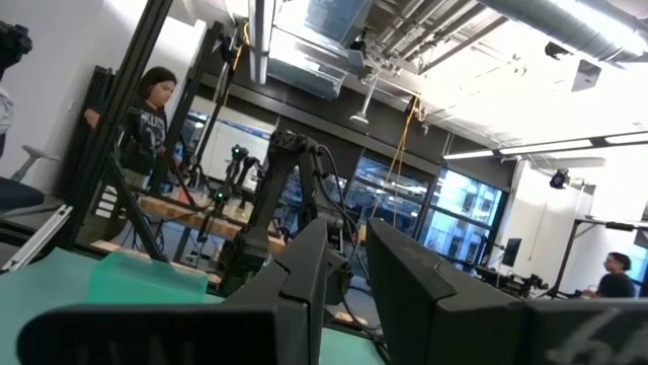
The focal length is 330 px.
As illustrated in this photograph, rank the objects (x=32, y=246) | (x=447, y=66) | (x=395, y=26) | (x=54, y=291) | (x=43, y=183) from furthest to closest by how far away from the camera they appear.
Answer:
(x=447, y=66)
(x=395, y=26)
(x=43, y=183)
(x=32, y=246)
(x=54, y=291)

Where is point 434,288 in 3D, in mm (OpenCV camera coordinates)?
(22, 21, 64)

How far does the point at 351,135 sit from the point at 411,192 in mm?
1202

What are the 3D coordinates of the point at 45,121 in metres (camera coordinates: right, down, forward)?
(-2.477, -0.516, 2.920)

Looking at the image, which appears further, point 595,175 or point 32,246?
point 595,175

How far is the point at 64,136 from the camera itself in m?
3.18

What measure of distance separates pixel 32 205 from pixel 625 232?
5.83 meters

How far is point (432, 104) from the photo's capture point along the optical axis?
4576mm

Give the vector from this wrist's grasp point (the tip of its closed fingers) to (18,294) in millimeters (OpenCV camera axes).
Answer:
(-468, 156, 385)

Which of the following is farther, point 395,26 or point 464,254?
point 464,254

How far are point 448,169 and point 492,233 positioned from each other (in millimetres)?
1157

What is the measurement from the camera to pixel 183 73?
3658 mm

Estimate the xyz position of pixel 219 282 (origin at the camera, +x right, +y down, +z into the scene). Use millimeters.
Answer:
(-245, 247, 786)

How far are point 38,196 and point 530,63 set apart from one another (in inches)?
167.28

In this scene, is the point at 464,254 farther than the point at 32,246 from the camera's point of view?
Yes

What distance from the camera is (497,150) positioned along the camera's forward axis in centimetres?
462.3

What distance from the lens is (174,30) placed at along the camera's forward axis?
3.65 meters

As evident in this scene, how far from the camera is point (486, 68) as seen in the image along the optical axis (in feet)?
11.54

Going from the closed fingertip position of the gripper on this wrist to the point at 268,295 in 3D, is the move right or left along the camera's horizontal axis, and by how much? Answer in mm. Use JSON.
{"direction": "left", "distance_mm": 20}

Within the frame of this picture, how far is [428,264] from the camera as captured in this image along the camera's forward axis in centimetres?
7.4

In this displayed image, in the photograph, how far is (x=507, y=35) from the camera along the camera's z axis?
3.04 metres

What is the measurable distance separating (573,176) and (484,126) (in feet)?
4.76

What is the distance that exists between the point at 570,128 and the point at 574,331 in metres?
4.79

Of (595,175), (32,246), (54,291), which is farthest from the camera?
(595,175)

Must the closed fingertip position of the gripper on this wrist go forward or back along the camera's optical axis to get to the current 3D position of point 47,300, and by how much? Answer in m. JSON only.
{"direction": "forward", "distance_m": 0.395}

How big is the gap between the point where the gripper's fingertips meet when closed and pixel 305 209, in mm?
473

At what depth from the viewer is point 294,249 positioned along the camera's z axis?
3.15 inches
